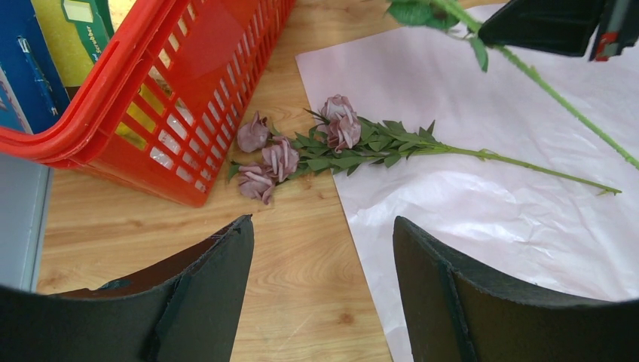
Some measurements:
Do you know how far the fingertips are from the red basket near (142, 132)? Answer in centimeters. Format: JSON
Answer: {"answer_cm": 15.8}
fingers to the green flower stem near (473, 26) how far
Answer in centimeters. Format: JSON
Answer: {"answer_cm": 23.4}
